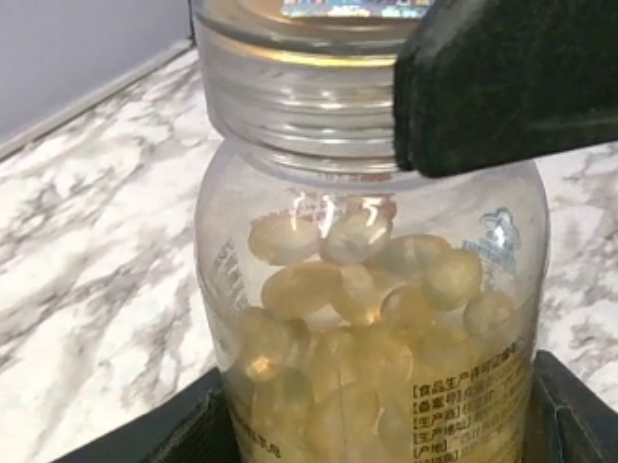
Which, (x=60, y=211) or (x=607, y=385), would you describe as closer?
(x=607, y=385)

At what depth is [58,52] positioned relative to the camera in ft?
2.78

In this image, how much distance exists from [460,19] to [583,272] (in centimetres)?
53.5

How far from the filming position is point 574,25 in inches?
2.76

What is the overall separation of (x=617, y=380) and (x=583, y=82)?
0.45 m

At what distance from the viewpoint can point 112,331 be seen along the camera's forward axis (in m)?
0.56

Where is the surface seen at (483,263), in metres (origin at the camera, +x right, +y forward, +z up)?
(0.022, 0.089, -0.004)

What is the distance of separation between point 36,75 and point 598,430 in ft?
2.72

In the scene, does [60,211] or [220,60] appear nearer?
[220,60]

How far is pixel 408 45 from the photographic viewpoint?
68mm

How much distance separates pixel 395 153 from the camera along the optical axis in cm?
7.2

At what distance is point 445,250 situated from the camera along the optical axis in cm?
8.7

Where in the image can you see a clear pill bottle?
(369,357)

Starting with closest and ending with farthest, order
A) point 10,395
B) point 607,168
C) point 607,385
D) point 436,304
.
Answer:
point 436,304 → point 607,385 → point 10,395 → point 607,168

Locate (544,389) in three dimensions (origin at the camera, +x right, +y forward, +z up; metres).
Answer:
(0.038, 0.113, -0.026)

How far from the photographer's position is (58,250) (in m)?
0.65

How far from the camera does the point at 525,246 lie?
3.64 inches

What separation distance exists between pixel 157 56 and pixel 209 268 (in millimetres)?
895
